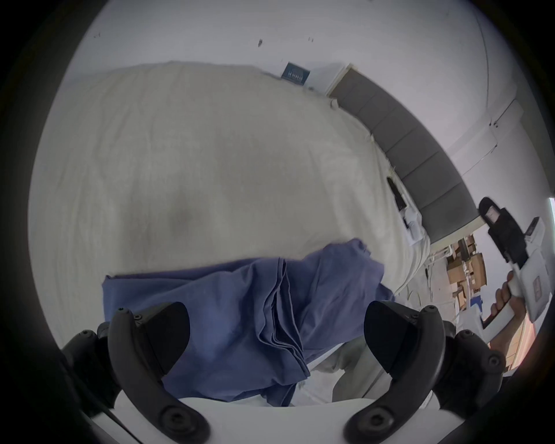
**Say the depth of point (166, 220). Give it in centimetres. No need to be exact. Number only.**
18

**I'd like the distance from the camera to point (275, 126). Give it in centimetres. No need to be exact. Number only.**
38

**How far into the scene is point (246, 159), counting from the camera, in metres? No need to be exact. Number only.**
0.29

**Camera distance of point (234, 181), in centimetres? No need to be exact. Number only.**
25

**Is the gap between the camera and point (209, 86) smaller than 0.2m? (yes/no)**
No

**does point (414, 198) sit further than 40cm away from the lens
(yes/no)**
Yes

